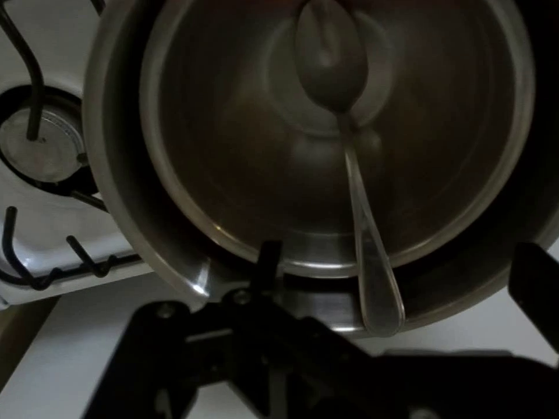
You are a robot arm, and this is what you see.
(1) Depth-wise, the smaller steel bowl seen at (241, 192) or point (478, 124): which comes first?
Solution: point (478, 124)
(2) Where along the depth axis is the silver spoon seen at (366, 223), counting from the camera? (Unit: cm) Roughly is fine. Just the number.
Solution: 23
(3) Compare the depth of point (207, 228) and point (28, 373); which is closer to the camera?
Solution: point (207, 228)
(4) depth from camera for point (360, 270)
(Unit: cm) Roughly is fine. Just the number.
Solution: 23
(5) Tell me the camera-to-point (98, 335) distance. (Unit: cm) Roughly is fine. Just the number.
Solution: 49
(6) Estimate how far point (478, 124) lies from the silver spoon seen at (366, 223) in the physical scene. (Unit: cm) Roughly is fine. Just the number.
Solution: 8
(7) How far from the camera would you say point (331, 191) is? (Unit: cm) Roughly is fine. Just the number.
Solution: 26
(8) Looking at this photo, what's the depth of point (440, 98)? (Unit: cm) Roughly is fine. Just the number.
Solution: 23
